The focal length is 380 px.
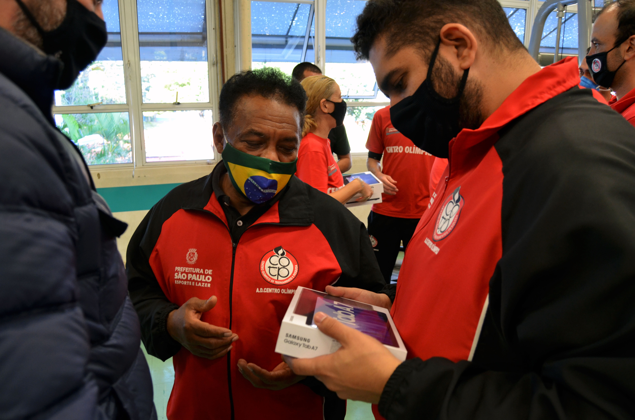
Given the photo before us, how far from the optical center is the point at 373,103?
18.2 ft

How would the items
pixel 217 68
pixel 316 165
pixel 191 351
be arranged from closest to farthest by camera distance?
pixel 191 351
pixel 316 165
pixel 217 68

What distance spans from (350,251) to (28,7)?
1.03 meters

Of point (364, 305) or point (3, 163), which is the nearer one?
point (3, 163)

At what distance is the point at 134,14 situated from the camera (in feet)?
13.9

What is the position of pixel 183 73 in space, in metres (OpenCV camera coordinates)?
(-1.63, -1.66, 4.63)

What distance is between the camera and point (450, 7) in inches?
36.5

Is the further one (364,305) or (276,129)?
(276,129)

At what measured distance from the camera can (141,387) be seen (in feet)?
2.10

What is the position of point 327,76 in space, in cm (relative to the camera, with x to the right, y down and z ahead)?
(8, -105, 299)

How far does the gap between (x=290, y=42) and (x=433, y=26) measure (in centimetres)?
473

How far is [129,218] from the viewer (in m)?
4.26

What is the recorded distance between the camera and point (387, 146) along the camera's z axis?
10.8ft

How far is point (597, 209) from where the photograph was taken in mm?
539

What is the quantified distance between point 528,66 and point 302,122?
0.81 meters

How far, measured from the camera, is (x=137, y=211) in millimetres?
4297

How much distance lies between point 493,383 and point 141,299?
3.56ft

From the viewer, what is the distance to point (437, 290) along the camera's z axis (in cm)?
80

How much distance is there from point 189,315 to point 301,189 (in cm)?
56

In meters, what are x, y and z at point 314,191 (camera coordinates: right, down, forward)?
(-0.01, -0.07, 1.42)

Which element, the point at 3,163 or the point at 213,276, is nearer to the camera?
the point at 3,163

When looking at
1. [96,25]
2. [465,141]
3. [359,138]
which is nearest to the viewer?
[96,25]

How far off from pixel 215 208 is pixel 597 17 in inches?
91.4
